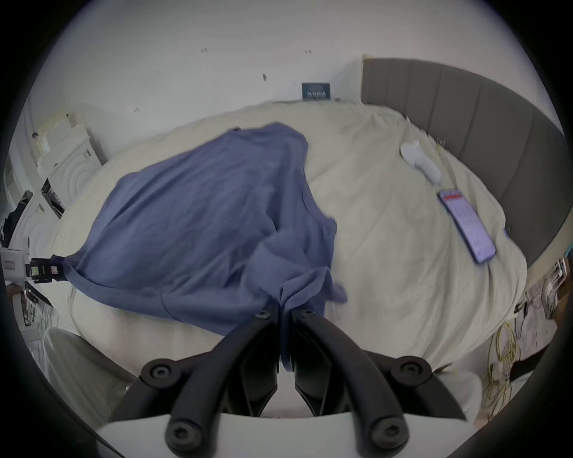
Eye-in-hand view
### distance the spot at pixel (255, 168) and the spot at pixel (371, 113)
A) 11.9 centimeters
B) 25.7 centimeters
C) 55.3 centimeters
C)

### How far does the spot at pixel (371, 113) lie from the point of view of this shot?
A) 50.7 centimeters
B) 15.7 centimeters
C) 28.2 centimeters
A)

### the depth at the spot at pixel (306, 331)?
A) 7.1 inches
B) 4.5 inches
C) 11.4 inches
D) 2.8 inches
D)

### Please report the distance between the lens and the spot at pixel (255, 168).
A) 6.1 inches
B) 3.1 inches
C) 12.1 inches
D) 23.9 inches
C)

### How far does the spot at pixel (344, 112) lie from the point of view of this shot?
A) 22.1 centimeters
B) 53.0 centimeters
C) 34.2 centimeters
B)

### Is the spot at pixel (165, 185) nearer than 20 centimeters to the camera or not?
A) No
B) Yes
A)

